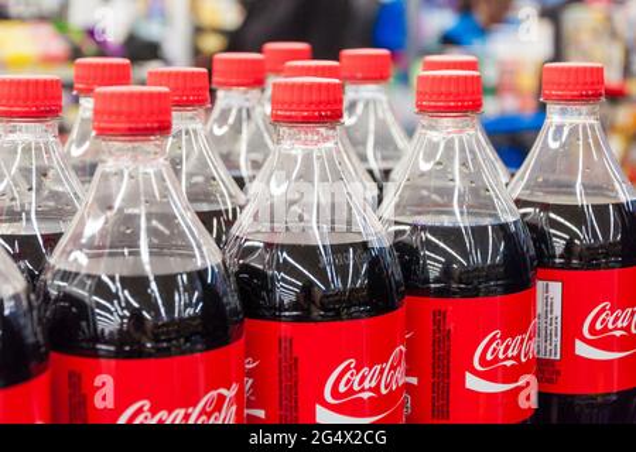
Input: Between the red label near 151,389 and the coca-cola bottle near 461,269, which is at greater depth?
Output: coca-cola bottle
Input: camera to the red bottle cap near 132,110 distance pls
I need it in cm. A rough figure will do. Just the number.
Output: 61
